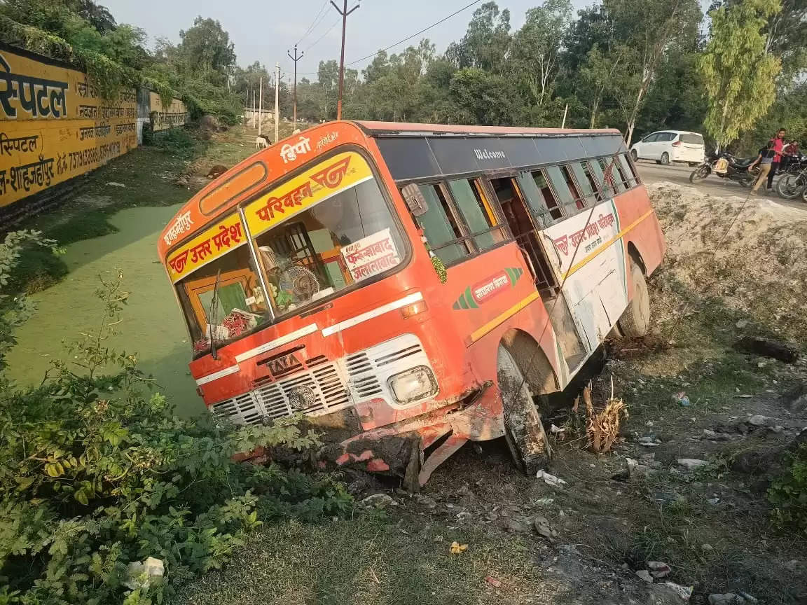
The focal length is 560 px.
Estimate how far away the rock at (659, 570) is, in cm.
310.9
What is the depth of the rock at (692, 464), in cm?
455.1
